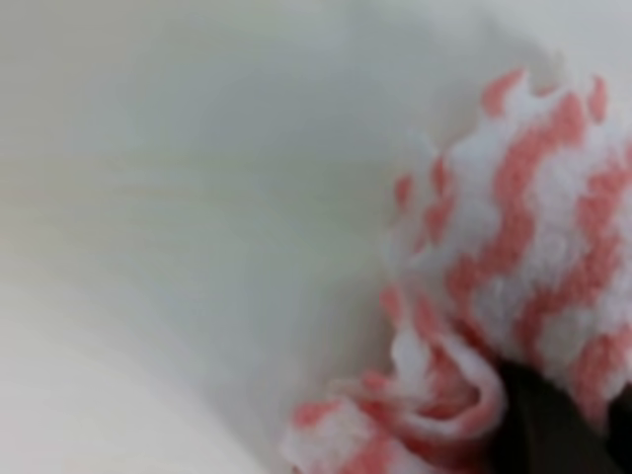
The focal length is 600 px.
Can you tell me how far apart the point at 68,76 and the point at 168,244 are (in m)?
0.041

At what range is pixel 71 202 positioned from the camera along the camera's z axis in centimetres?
13.5

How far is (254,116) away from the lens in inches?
5.14

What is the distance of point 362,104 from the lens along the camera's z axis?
13.2 cm

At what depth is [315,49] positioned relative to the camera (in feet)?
0.417

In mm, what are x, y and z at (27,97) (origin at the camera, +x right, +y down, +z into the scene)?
(-59, -33, 129)

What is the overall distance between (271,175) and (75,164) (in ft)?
0.141

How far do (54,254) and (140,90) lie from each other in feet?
0.139

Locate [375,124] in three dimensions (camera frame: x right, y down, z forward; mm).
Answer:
(16, -29, 135)

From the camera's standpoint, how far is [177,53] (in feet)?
0.410

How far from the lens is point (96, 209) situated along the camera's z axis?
0.446ft

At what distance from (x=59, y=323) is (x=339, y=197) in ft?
0.236

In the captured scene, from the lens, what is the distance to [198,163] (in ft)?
0.440

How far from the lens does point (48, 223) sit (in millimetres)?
136

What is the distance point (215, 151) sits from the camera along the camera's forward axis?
13.3cm

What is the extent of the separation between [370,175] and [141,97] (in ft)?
0.174

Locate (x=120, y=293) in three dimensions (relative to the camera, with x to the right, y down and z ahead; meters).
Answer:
(-0.043, 0.009, 0.141)
